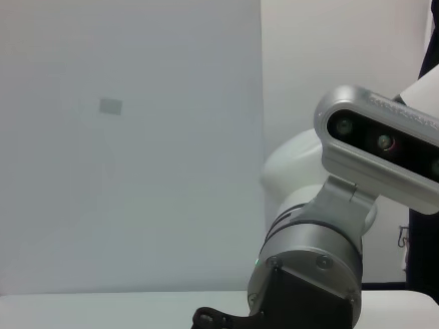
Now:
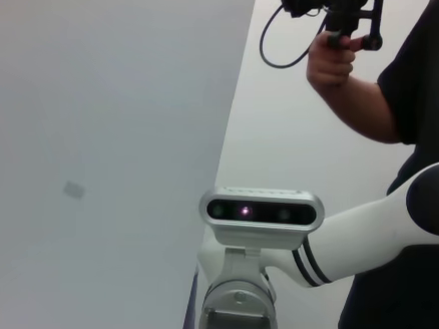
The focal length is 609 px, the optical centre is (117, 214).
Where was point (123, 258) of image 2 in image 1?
[183, 163]
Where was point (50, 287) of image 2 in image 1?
[115, 214]
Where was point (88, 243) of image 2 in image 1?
[141, 158]
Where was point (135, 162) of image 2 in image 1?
[167, 56]
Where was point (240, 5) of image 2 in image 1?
out of view
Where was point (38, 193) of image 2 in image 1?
[73, 121]
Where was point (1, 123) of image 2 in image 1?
[10, 58]
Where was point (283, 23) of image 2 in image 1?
out of view
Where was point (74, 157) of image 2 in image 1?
[99, 72]
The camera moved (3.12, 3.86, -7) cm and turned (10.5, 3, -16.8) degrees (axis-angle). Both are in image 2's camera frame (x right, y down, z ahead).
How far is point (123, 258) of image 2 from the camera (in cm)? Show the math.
In image 1: (183, 163)
Lens distortion: small
Without the rotation = (183, 163) rotated by (-10.5, -3, 16.8) degrees = (147, 290)
Disparity in y = 290 − 258 = 32 px
Pixels from centre = 290 − 214 = 76 px
Depth = (focal length × move down − pixels from centre × move ahead) / disparity = (609 × 3.86 − 76 × (-7)) / 32 = (2350.74 − (-532)) / 32 = 2882.74 / 32 = 90.1 cm
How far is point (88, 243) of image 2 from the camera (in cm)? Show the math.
In image 1: (141, 158)
Lens distortion: small
Without the rotation = (141, 158) rotated by (-10.5, -3, 16.8) degrees = (108, 273)
Disparity in y = 273 − 243 = 30 px
Pixels from centre = 273 − 214 = 59 px
Depth = (focal length × move down − pixels from centre × move ahead) / disparity = (609 × 3.86 − 59 × (-7)) / 30 = (2350.74 − (-413)) / 30 = 2763.74 / 30 = 92.1 cm
